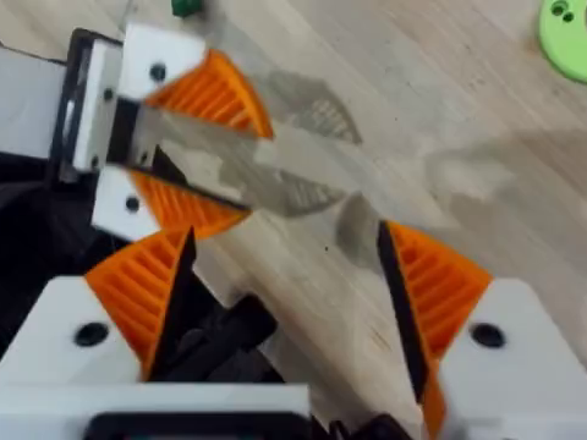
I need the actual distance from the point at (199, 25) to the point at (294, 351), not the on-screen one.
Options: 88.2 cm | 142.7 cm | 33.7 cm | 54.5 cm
33.7 cm
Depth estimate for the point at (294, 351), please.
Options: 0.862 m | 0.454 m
0.454 m
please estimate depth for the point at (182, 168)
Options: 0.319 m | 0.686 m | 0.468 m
0.468 m
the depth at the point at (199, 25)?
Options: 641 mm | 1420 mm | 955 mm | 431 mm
431 mm
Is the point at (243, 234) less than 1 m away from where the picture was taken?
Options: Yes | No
Yes
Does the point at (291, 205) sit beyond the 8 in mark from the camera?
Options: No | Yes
Yes
